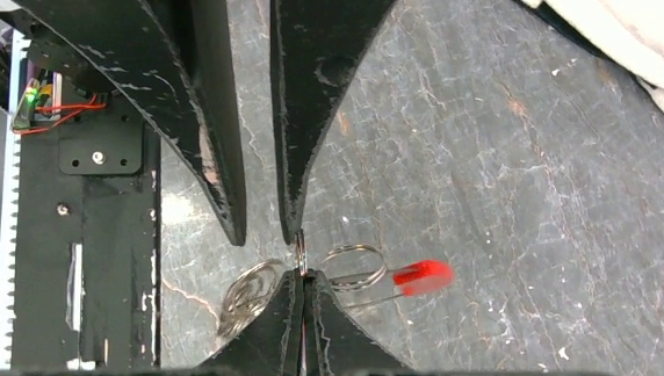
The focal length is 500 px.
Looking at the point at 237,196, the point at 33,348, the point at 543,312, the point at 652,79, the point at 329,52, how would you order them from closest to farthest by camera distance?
the point at 329,52 → the point at 237,196 → the point at 33,348 → the point at 543,312 → the point at 652,79

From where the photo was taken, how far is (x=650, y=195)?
0.49m

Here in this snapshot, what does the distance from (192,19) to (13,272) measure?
384 millimetres

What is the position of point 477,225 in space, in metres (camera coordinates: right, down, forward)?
(0.131, 0.035, 0.459)

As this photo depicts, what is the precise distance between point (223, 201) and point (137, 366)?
0.32 metres

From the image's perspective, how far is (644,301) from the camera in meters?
0.46

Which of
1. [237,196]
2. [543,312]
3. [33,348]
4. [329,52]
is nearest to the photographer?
[329,52]

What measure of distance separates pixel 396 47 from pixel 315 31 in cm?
41.8

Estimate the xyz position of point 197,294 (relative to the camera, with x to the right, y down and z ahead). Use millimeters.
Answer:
(-113, 90, 413)

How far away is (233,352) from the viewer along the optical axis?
0.09 m

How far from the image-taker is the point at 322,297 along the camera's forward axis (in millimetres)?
117

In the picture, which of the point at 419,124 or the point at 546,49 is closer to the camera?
the point at 419,124

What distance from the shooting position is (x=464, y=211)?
0.46 meters

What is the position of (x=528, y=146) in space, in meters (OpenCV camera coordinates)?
(0.184, -0.038, 0.483)

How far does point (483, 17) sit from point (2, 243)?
48.2cm

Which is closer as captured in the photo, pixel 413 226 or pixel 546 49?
pixel 413 226

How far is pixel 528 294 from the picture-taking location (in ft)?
1.48

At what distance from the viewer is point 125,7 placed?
0.08 meters

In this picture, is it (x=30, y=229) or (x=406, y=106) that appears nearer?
(x=30, y=229)

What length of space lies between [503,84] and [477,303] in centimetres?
21.0

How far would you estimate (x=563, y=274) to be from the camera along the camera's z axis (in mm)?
458

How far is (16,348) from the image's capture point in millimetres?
381

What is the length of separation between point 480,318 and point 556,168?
16.1 cm
